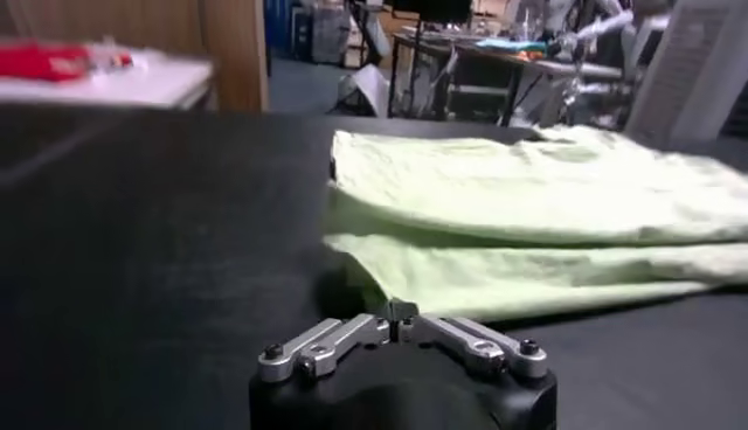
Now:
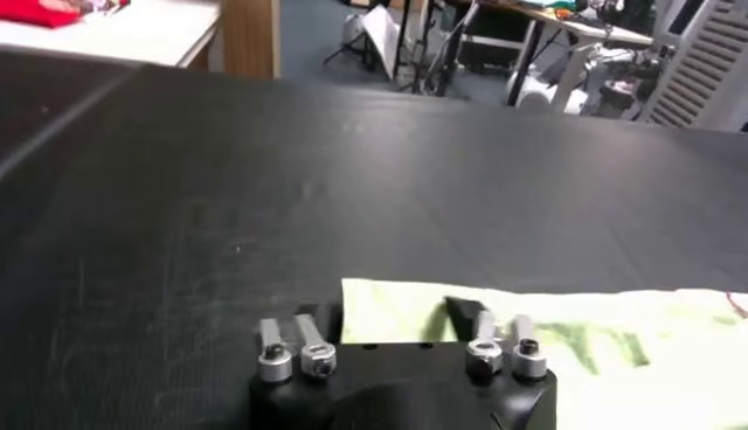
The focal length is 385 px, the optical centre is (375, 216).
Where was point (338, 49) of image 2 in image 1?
[333, 106]
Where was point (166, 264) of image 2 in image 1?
[133, 249]
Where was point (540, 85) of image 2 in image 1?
[526, 123]
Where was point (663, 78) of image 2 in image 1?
[636, 106]
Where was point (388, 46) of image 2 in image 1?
[380, 99]
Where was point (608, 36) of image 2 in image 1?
[578, 71]
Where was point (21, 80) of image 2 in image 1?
[24, 122]
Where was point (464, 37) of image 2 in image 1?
[452, 88]
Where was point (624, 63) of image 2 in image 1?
[599, 96]
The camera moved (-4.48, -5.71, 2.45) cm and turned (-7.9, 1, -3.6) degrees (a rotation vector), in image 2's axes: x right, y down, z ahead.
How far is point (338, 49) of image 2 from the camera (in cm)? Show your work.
In image 1: (333, 106)
Lens distortion: small
Without the rotation = (333, 106) rotated by (7.9, -1, 3.6) degrees = (333, 43)
Shift in y = 43 - 49 = -6 px, too small to triangulate
Estimated depth ~ 353.0 cm
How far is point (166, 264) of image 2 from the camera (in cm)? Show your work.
In image 1: (133, 249)
Lens distortion: small
Without the rotation = (133, 249) rotated by (7.9, -1, 3.6) degrees = (123, 180)
Shift in y = 180 - 264 = -84 px
Pixels from centre = 180 - 216 = -36 px
Depth = (focal length * move down - pixels from centre * move ahead) / shift = (385 * (-5.71) - (-36) * 2.45) / (-84) = (-2198.35 - (-88.2)) / (-84) = -2110.15 / (-84) = 25.1 cm
